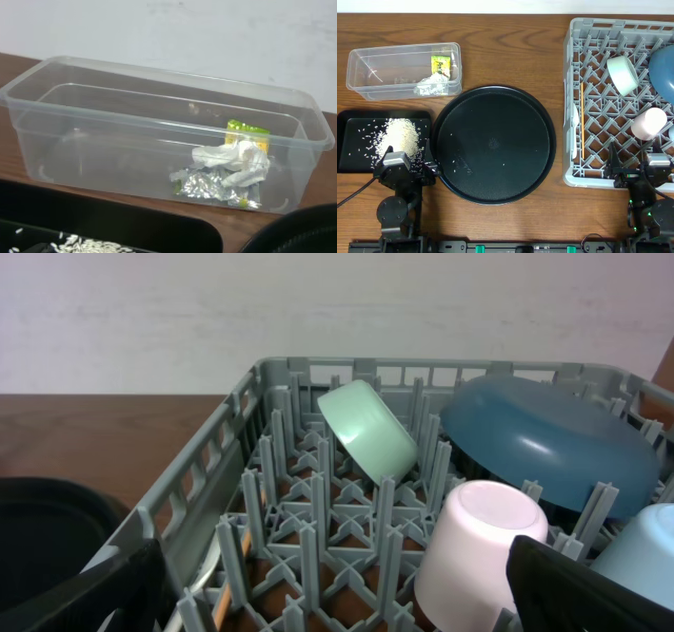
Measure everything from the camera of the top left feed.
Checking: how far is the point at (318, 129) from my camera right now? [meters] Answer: 0.320
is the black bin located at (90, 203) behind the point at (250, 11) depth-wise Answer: nope
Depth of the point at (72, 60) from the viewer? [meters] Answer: 0.418
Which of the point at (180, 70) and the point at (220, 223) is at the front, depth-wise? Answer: point at (220, 223)
